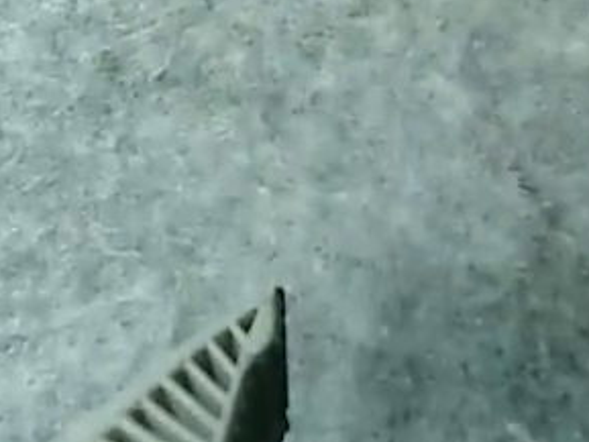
Could you estimate how far the point at <174, 379> is from the camera, in cm? Digits only.

11.4

If you measured from the camera, would the point at <571, 296> or the point at <17, 155> be closer?

point at <571, 296>

So how far is the point at <457, 29> from the point at <306, 176>, in cm? Digits only.

3.4

How far into the scene is the point at <463, 51>, counting from the camera, in cm? Digits only.

14.8

At what distance from the camera does the point at <306, 176> appear, in cm? Digits only.

15.0

Need depth of the point at <457, 29> from the camera. In cm, please. Digits only.

14.8

Distance, the point at <17, 155> to the point at <571, 296>, in cm? Digits only.

9.4

